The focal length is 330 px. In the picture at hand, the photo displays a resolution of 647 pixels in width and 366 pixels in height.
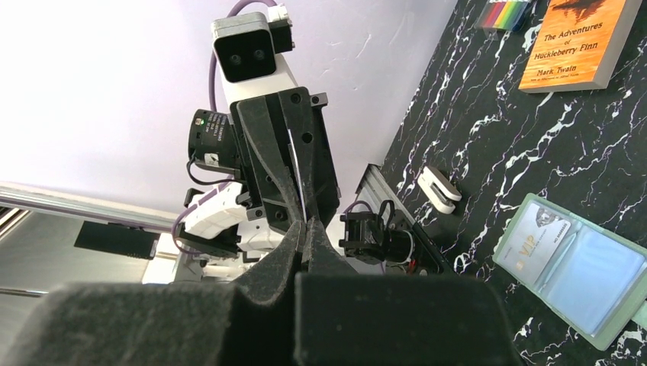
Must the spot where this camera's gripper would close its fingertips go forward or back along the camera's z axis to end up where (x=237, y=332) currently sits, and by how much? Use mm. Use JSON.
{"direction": "back", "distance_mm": 111}

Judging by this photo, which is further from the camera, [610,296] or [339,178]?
[339,178]

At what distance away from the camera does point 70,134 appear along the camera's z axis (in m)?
0.725

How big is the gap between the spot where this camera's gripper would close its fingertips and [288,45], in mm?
163

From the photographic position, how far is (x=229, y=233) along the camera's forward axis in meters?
0.579

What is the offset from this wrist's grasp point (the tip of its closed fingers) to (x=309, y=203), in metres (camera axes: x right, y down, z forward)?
(-0.001, -0.007, 0.056)

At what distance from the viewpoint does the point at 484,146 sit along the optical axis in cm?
52.6

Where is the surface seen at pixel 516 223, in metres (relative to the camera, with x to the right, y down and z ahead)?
(0.247, 0.048, 0.422)

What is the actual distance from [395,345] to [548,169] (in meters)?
0.473

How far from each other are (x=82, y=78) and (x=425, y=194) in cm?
73.5

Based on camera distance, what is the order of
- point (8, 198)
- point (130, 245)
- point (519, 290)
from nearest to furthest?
point (519, 290), point (8, 198), point (130, 245)

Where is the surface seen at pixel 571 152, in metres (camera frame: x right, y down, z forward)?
(0.295, -0.041, 0.390)

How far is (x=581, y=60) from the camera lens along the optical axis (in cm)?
38.2

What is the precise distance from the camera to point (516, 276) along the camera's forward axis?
40.9 centimetres

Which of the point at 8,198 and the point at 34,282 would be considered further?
the point at 34,282

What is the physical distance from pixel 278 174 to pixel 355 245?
1.200ft

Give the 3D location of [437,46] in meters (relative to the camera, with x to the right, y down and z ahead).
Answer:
(0.250, -0.307, 0.724)

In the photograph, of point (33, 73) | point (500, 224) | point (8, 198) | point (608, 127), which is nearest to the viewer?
point (608, 127)

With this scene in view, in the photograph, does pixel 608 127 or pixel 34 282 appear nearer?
pixel 608 127

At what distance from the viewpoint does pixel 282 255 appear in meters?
0.097

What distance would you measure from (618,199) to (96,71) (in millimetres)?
878

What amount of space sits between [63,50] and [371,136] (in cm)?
68.4

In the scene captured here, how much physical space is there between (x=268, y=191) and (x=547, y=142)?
14.82 inches

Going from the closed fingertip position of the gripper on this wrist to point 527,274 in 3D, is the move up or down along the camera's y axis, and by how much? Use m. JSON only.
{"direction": "down", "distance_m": 0.088}

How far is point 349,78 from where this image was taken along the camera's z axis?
772 millimetres

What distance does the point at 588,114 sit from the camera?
38.2 cm

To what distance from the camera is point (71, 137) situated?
72.8 cm
